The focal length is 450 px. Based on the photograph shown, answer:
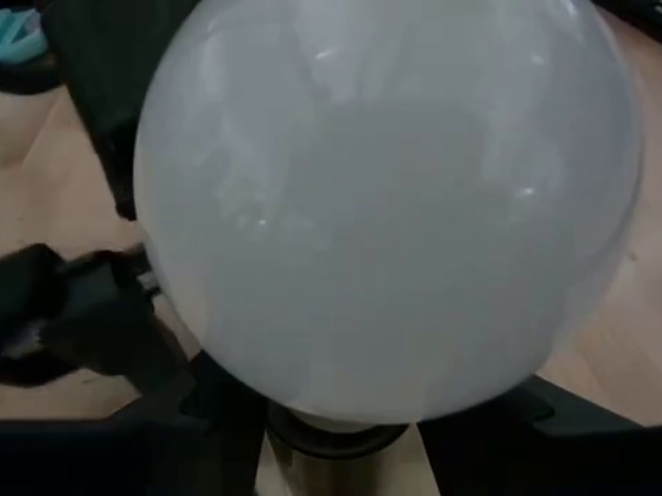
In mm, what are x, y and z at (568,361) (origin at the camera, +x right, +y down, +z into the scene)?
(99, 48, 196)

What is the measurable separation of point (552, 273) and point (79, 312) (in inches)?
4.65

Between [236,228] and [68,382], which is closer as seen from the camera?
[236,228]

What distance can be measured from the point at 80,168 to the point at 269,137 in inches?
11.85

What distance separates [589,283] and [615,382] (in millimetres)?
157

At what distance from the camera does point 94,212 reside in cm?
26.9

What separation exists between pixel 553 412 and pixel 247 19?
0.223ft

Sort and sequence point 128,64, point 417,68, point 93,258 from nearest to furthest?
point 417,68, point 128,64, point 93,258

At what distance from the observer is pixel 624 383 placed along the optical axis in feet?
0.621

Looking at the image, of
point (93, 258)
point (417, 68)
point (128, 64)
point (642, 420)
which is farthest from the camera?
point (642, 420)

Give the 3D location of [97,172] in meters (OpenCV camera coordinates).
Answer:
(-0.163, -0.052, 0.297)

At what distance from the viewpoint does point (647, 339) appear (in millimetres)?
203

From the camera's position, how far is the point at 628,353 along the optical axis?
199 mm

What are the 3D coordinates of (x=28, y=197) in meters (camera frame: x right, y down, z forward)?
(-0.202, -0.034, 0.281)

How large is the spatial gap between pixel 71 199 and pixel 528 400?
0.295 metres

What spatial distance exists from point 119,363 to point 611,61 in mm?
138

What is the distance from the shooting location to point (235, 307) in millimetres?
60

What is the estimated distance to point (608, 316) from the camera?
0.212 m

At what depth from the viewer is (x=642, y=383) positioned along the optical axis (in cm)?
18.9

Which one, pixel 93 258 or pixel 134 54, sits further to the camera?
pixel 93 258

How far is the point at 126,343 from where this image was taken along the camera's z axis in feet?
0.420

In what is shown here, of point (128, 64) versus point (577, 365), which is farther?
point (577, 365)

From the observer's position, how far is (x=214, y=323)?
0.062 meters
